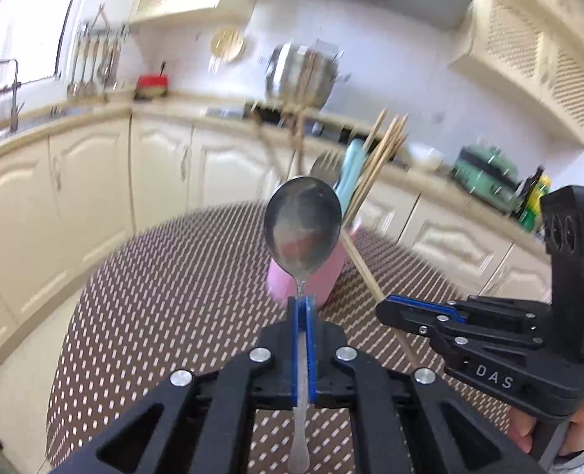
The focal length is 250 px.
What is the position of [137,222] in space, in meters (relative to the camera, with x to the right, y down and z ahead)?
(-0.872, -0.085, 1.230)

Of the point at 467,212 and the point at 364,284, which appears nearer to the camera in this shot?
the point at 364,284

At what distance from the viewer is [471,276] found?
29.34 inches

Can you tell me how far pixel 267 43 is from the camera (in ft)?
3.565

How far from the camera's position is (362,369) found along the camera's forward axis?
0.072 metres

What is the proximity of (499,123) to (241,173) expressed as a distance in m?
1.341

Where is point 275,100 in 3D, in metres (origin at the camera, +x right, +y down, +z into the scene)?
(-0.069, -0.548, 0.909)

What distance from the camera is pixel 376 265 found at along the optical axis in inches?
16.40

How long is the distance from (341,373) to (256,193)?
872mm

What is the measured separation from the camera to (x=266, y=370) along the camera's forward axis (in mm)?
77

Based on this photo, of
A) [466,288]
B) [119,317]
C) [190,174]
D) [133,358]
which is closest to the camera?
[133,358]

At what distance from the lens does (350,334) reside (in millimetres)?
282

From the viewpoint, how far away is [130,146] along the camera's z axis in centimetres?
100.4

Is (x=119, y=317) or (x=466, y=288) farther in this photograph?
(x=466, y=288)

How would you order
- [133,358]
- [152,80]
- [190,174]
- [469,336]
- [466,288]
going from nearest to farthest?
[469,336] < [133,358] < [466,288] < [190,174] < [152,80]

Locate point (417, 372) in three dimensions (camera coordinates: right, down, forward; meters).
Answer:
(0.041, 0.045, 0.067)

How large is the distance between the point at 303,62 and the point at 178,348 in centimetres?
94.0

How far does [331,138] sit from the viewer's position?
0.872 meters

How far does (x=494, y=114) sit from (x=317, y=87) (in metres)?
0.971

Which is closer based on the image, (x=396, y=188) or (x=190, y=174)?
(x=396, y=188)

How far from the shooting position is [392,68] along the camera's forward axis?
3.231ft

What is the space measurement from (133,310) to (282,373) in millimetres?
240

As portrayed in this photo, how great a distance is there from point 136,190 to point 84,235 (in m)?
0.368
